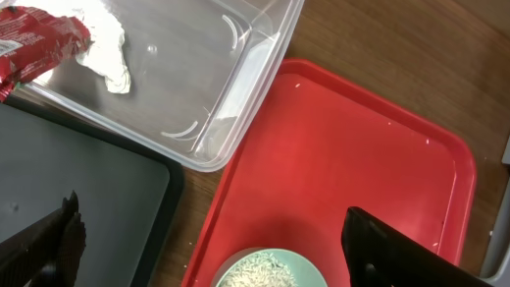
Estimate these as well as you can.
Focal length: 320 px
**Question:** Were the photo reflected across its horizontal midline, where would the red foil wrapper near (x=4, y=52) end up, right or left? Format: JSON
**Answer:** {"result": "left"}

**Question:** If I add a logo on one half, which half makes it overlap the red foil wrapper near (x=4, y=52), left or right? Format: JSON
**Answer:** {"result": "left"}

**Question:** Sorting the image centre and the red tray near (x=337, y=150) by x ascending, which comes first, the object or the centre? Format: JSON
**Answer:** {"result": "the centre"}

